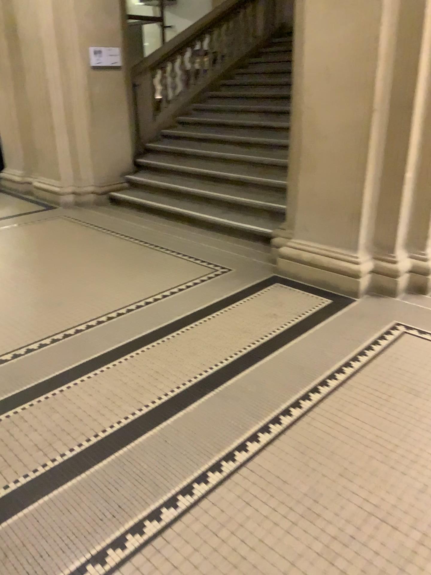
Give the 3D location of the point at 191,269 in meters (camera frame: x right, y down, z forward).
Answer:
(-0.20, -0.10, 3.99)

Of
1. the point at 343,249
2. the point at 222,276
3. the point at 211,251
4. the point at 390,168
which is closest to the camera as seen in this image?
the point at 390,168

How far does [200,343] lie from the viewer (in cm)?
286

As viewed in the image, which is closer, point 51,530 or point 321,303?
point 51,530

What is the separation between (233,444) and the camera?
2.05 m

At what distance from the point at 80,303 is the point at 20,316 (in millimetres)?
408

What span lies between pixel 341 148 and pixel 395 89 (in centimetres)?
48

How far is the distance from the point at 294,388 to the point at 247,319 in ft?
2.67

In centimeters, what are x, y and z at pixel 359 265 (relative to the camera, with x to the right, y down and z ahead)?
(103, -11, 339)

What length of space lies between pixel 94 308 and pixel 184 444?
1548 millimetres

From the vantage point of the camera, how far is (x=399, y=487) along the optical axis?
1.82 metres

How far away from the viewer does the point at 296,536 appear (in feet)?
5.32

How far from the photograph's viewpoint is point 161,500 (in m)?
1.77

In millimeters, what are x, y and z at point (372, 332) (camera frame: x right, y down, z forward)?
(970, 314, 2932)

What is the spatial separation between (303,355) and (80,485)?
4.55 ft

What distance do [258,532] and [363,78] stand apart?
270cm

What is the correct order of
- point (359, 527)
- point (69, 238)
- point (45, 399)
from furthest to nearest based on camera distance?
point (69, 238)
point (45, 399)
point (359, 527)

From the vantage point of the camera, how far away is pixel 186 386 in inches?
96.7

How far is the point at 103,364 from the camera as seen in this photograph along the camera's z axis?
2.66 meters

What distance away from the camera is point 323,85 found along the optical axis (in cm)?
319

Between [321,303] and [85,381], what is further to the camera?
[321,303]

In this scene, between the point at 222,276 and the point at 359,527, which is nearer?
the point at 359,527

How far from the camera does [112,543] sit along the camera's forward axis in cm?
161
